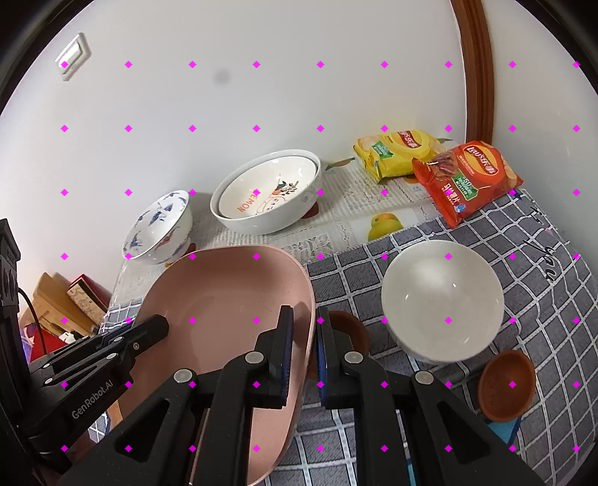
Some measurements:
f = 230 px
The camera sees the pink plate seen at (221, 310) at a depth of 165 mm.
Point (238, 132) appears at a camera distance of 391 mm.
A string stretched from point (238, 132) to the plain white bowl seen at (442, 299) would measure 434 mm.
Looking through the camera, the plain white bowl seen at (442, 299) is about 206 mm away.
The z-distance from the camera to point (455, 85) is 341 mm.
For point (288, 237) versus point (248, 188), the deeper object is point (248, 188).
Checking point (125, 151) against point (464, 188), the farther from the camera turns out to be point (125, 151).
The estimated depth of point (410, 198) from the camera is 338 mm.
